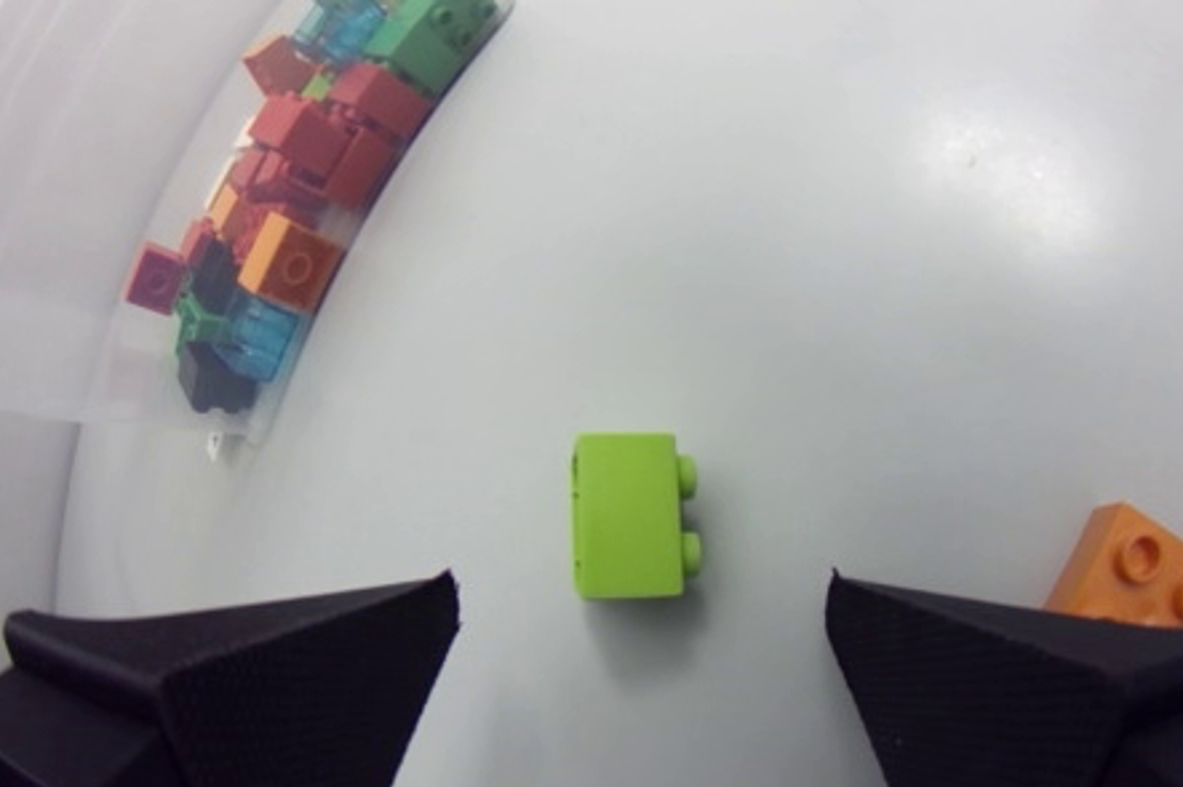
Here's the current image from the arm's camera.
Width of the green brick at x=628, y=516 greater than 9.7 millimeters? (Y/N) Y.
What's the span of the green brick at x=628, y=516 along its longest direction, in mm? Around 32 millimeters.
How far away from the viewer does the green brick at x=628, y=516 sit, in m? Around 0.112 meters.
